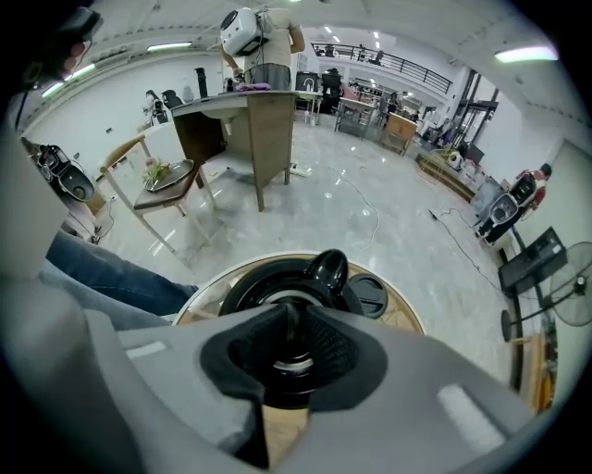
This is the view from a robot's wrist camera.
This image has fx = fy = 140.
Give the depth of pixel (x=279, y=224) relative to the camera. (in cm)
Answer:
99.9 cm
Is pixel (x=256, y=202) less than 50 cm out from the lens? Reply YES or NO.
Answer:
NO
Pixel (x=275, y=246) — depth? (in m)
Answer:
0.890 m
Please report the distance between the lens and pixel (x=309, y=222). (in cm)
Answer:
102.7 cm
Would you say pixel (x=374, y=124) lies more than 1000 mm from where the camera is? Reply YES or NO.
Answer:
YES
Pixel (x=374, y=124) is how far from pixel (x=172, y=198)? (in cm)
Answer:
448.9 cm
